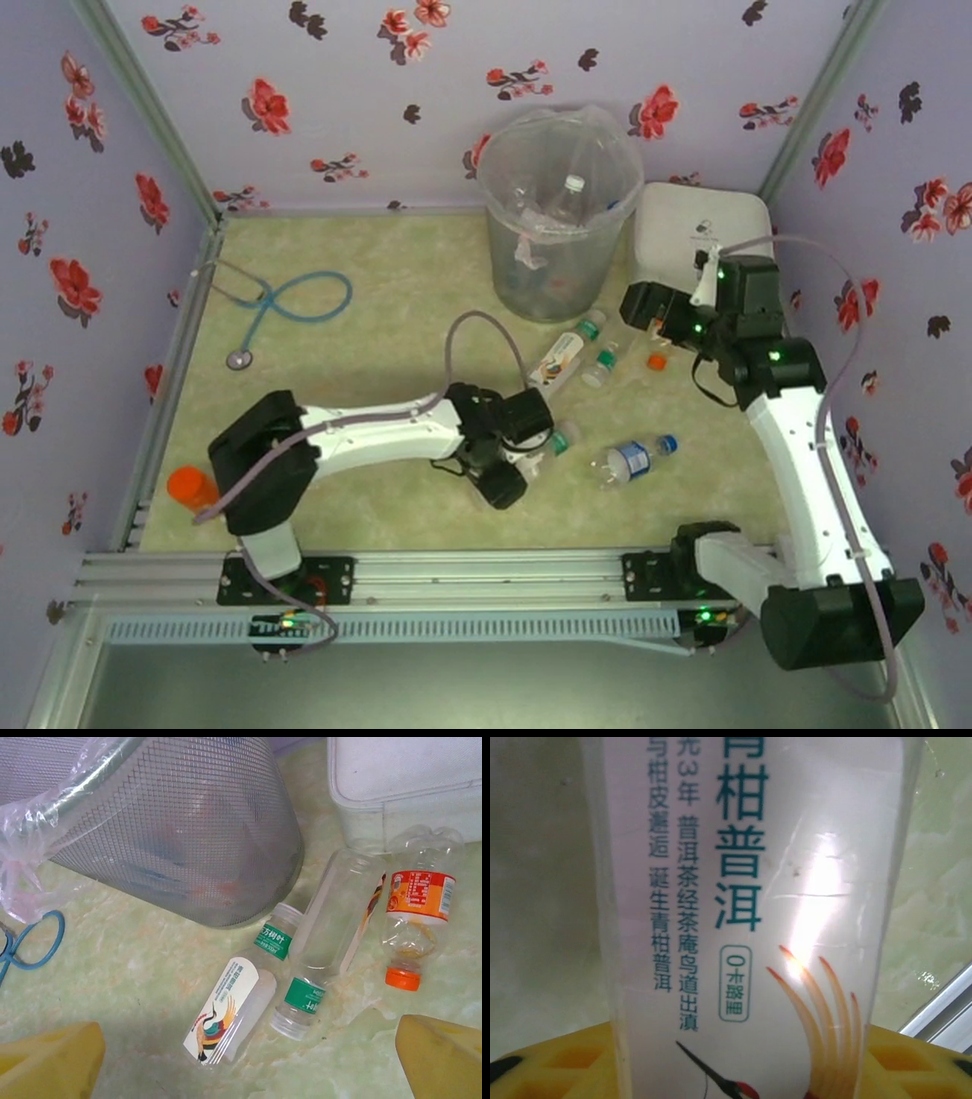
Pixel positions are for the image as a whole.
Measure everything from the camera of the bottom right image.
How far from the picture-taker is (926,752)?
9.8 centimetres

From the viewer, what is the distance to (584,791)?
0.312 ft

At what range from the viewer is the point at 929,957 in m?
0.13

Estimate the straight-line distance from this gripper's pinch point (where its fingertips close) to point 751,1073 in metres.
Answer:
0.04

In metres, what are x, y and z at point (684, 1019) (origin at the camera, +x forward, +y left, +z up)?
(0.051, 0.008, -0.018)

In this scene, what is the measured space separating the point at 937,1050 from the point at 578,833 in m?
0.12

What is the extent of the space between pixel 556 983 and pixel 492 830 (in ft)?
0.20

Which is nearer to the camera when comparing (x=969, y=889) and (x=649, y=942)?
(x=649, y=942)

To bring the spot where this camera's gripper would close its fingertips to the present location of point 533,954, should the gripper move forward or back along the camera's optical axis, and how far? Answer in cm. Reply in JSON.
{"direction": "forward", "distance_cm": 1.8}

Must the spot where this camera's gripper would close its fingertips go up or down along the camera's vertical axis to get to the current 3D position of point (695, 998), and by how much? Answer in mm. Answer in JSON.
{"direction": "up", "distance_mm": 16}

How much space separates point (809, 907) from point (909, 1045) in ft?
0.16

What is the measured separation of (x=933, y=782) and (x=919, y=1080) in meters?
0.10

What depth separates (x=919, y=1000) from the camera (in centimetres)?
13.3

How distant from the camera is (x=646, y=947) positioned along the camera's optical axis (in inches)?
1.94

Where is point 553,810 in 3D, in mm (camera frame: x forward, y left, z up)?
(96, 59, 35)

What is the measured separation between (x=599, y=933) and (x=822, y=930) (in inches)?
3.51

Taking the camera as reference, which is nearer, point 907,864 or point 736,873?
point 736,873

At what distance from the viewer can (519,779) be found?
93 millimetres

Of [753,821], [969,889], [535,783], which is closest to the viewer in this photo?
[753,821]

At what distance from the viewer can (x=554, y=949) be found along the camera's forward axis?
113 mm

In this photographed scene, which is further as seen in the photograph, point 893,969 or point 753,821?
point 893,969

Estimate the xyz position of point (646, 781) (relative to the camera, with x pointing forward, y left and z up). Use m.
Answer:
(0.043, 0.012, 0.020)

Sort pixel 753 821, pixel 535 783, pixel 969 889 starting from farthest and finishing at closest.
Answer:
pixel 969 889 > pixel 535 783 > pixel 753 821

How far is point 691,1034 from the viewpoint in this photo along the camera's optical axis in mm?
51

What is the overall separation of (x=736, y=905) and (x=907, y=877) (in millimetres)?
95

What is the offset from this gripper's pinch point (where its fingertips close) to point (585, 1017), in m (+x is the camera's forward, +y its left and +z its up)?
(0.029, 0.063, -0.012)

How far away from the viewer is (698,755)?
41mm
